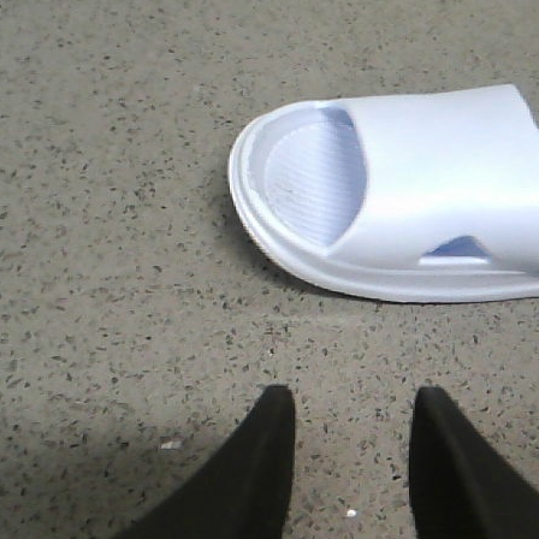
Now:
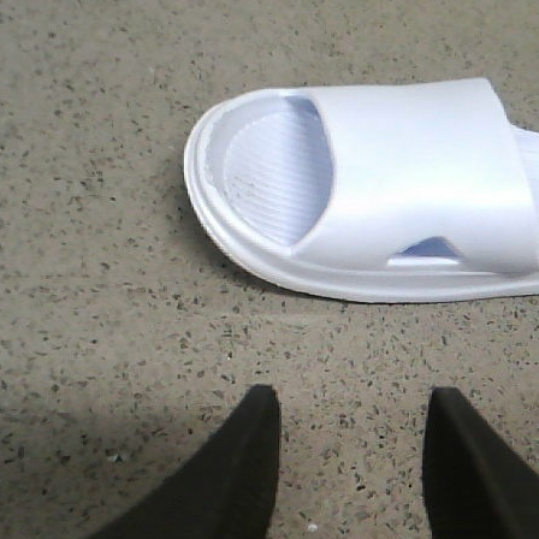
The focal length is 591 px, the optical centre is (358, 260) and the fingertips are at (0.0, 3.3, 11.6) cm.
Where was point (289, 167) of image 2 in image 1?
[325, 175]
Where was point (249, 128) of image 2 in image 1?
[288, 138]
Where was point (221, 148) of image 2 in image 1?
[262, 157]
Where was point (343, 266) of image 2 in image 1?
[376, 266]
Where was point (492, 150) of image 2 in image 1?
[520, 154]
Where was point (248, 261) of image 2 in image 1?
[288, 262]
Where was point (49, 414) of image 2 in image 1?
[110, 404]
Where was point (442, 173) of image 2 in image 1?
[470, 176]
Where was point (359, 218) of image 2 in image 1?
[390, 219]
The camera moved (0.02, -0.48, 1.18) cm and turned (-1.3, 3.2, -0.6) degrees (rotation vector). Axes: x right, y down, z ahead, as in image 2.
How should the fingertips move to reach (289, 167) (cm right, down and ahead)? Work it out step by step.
Match in image 1: (325, 175)
Lens distortion: small
Corrected for the turn = (325, 175) rotated by (1.3, -3.2, 0.6) degrees = (293, 160)
Disparity in y = 160 − 167 = -7 px, too small to triangulate
Depth ≈ 23.3 cm
Right of the camera = (x − centre x) × depth / focal length = (289 − 358) × 23.3 / 591 = -2.7 cm
Down from the camera = (y − centre y) × depth / focal length = (167 − 260) × 23.3 / 591 = -3.7 cm
Offset = (right, down, depth) − fingertips = (-2.7, -3.7, 23.3) − (0.0, 3.3, 11.6) = (-2.7, -7.0, 11.7) cm
Is that point where the fingertips would close? no
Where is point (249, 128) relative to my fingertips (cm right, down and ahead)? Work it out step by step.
Match in image 1: (288, 138)
Lens distortion: small
Corrected for the turn = (288, 138) rotated by (1.3, -3.2, 0.6) degrees = (255, 122)
Disparity in x = 255 − 249 = 6 px, too small to triangulate
Depth ≈ 23.5 cm
Right of the camera = (x − centre x) × depth / focal length = (249 − 358) × 23.5 / 591 = -4.3 cm
Down from the camera = (y − centre y) × depth / focal length = (128 − 260) × 23.5 / 591 = -5.2 cm
Offset = (right, down, depth) − fingertips = (-4.3, -5.2, 23.5) − (0.0, 3.3, 11.6) = (-4.3, -8.5, 11.9) cm
Is that point where the fingertips would close? no
